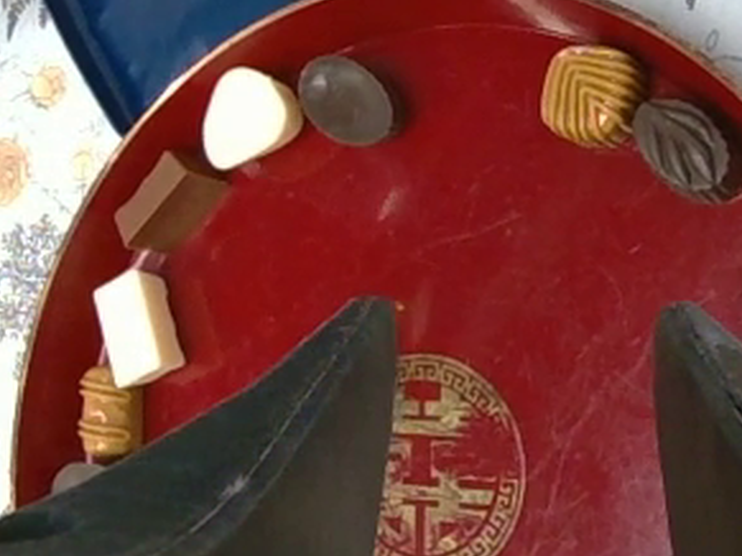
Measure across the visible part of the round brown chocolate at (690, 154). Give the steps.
Actual span ≈ 3.4 cm
Opposite edges: (641, 105), (730, 193)
Apparent span = sqrt((730 - 641)^2 + (193 - 105)^2) = 125 px
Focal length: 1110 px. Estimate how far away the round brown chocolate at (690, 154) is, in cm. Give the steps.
Distance = focal length * actual span / apparent span = 1110 * 3.4 / 125 = 30.2 cm
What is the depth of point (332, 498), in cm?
10.2
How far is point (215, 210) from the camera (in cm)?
38.7
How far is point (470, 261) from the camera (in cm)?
34.2
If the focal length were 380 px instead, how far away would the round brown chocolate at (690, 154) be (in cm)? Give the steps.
Distance = focal length * actual span / apparent span = 380 * 3.4 / 125 = 10.3 cm
